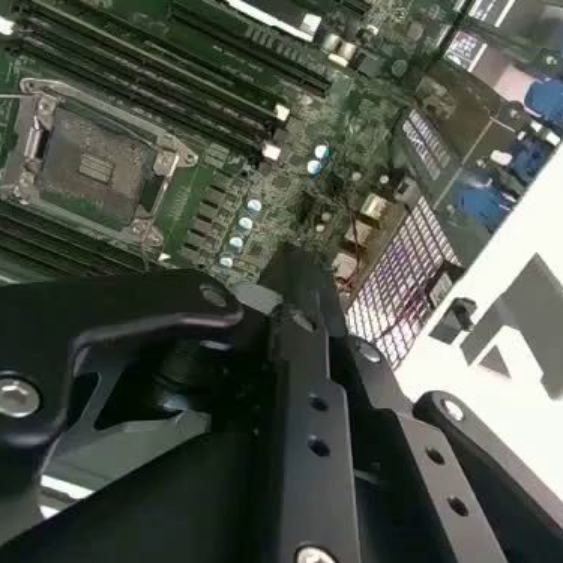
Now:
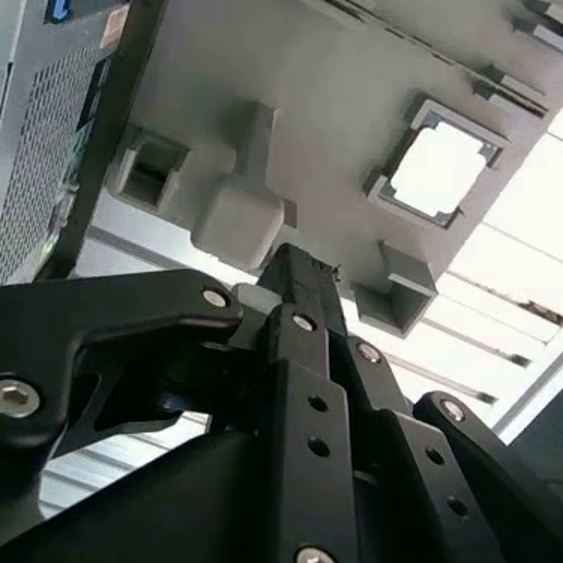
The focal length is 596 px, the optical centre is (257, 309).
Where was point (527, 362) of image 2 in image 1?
out of view
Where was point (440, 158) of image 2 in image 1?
out of view
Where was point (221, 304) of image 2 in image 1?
on the gripper
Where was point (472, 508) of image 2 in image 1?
on the gripper
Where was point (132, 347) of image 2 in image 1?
on the gripper
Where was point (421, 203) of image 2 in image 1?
out of view
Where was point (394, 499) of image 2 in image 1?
on the gripper
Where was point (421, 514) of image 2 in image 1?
on the gripper
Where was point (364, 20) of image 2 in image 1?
out of view
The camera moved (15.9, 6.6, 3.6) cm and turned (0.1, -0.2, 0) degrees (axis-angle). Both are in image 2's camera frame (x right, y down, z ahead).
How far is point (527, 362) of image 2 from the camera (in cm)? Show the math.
Match in image 1: out of view, so can't triangulate
Estimated depth: about 43.0 cm
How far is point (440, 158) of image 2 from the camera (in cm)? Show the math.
Match in image 1: out of view, so can't triangulate
Estimated depth: about 33.1 cm
